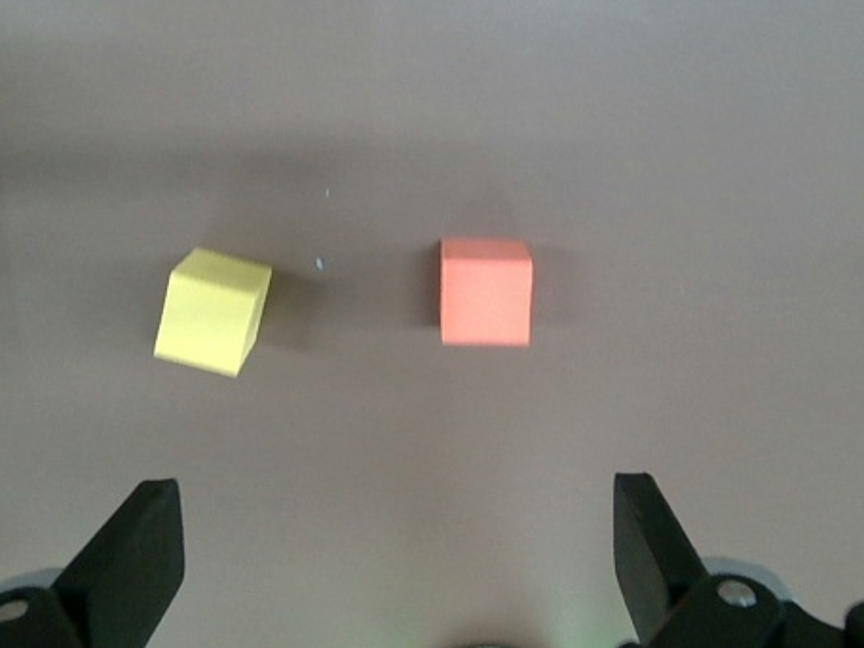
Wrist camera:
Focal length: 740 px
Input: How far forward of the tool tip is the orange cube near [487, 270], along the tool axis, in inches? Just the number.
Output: 13.4
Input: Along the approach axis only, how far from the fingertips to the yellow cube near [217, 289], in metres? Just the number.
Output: 0.339
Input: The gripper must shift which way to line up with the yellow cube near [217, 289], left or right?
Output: left
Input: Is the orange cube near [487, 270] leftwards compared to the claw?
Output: no
